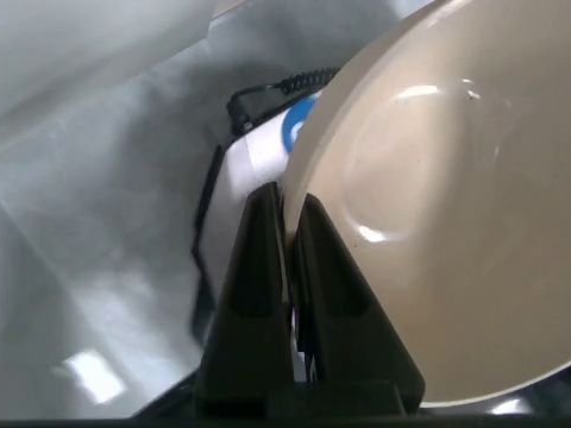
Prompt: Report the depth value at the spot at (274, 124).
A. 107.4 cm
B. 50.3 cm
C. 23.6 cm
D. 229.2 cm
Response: B

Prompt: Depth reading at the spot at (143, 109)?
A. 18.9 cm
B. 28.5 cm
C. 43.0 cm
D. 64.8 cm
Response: D

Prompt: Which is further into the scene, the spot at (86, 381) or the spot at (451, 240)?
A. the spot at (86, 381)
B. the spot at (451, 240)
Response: A

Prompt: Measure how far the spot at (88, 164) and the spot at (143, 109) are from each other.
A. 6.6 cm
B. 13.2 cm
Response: B

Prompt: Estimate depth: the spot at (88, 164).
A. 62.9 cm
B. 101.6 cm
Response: A

